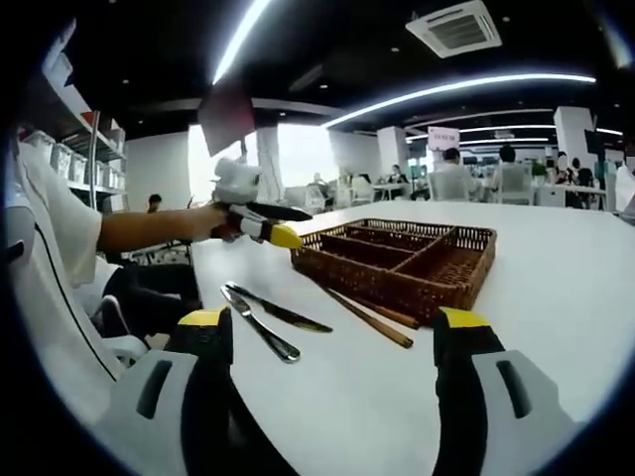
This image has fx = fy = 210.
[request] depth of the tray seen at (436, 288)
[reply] It's roughly 181 millimetres from the lens.
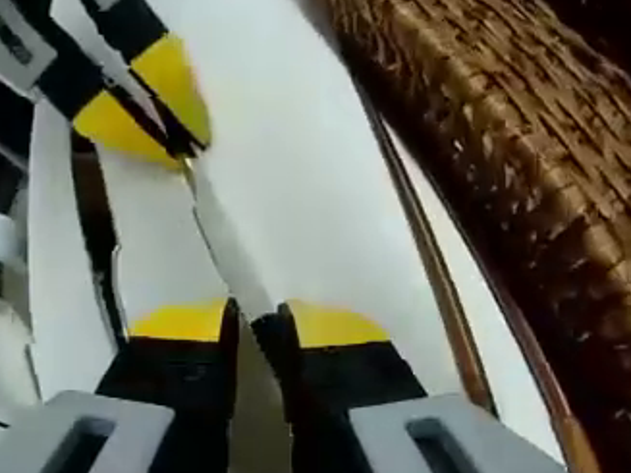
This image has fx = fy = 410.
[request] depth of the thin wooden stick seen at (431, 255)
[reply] It's roughly 125 millimetres from the lens.
